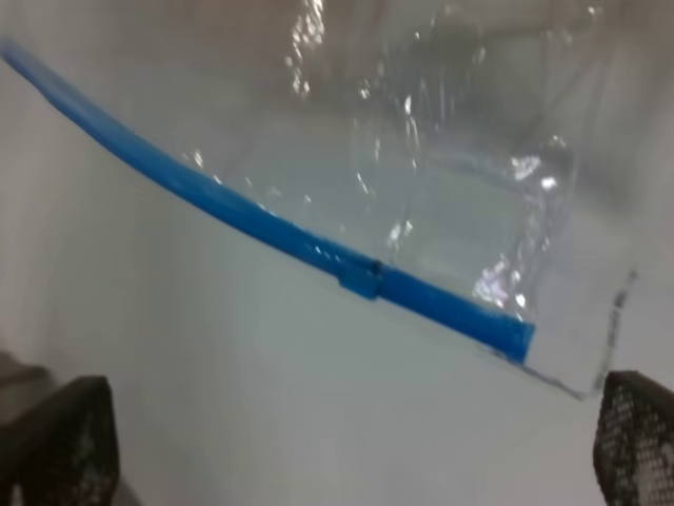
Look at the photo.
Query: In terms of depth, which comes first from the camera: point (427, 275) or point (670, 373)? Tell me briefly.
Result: Point (670, 373).
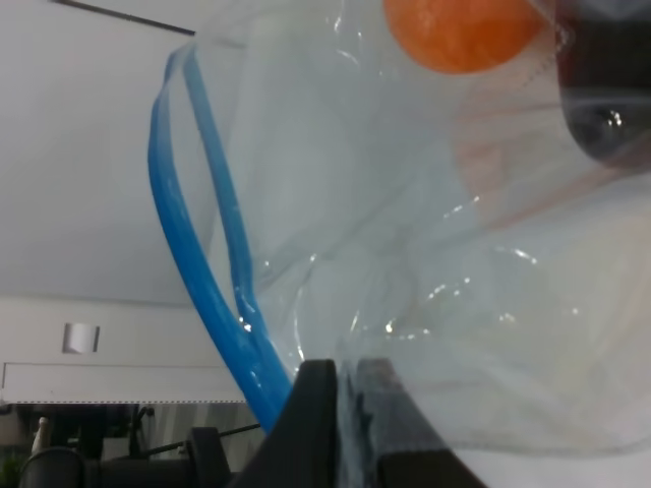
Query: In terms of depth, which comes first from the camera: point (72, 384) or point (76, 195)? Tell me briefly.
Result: Point (76, 195).
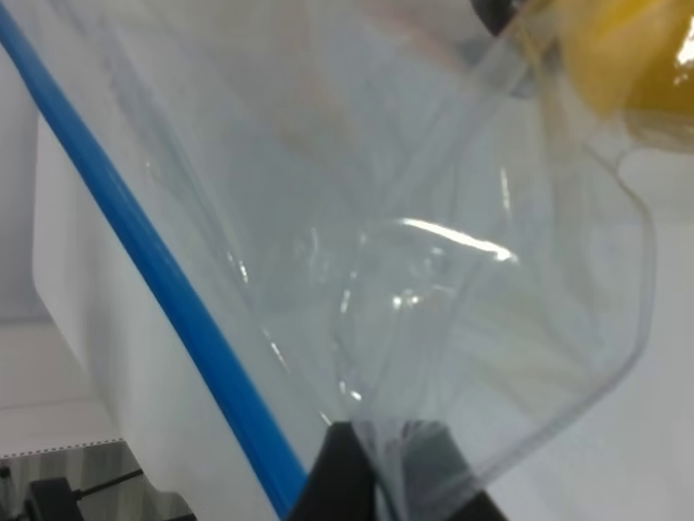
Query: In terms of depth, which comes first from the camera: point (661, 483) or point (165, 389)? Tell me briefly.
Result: Point (661, 483).
